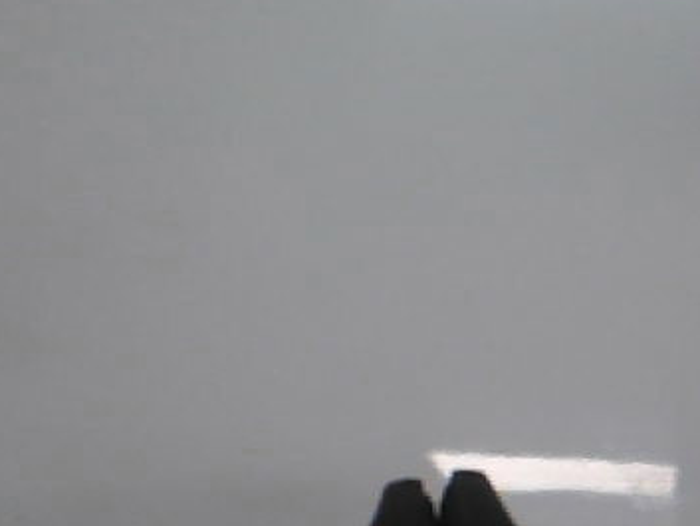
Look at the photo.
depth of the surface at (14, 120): 29.3 cm
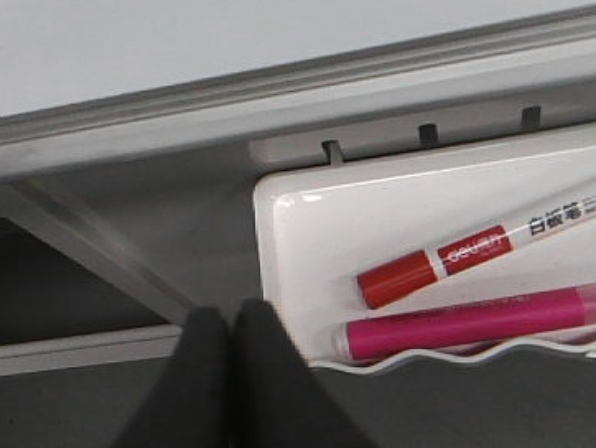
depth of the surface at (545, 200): 34.5 cm
